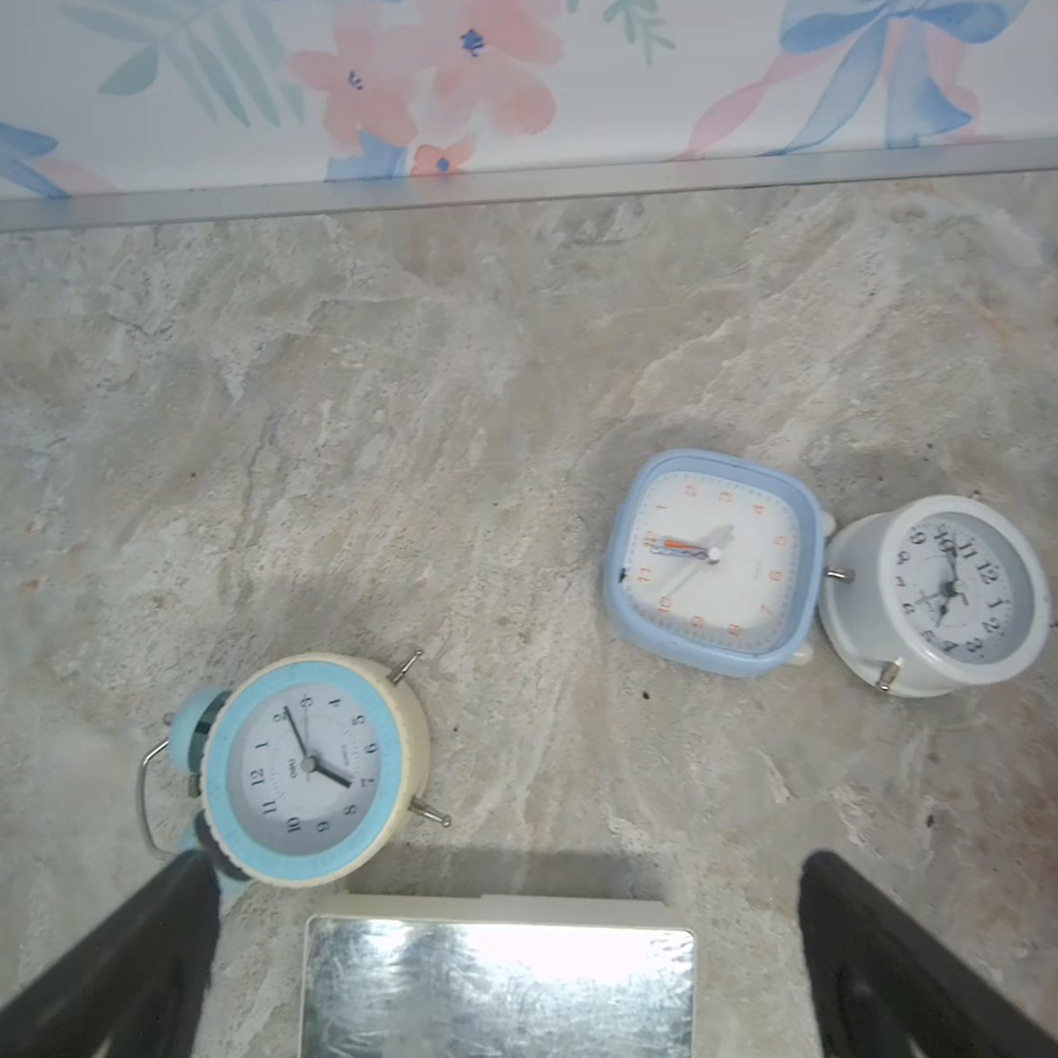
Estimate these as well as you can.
estimated 3D distance, the white round clock seen at (935, 597) to the alarm clock seen at (718, 541) (centimetres): 9.9
width (the alarm clock seen at (718, 541)) (centimetres): 9.1
